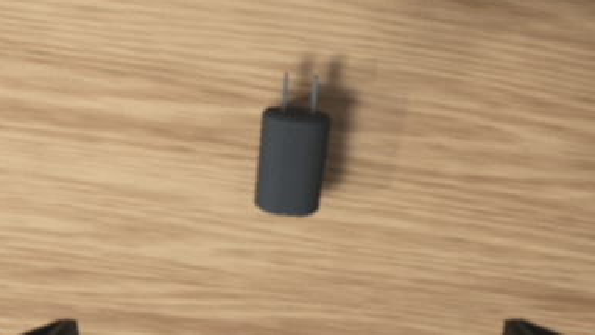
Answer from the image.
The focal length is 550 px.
In the actual world, the plug at [292, 158] is how far from the surface at [433, 240]? Tell me briefly.
=> It comes to 94 mm.
How far is it from the surface at [240, 24] over to the surface at [550, 155]? Tell me briefly.
=> I get 160 mm.
The surface at [433, 240] or the plug at [292, 158]: which one is farther away from the camera? Tell me briefly.
=> The surface at [433, 240] is further away.
Camera distance of the surface at [223, 179]? Tell me briefly.
=> Maybe 266 mm.
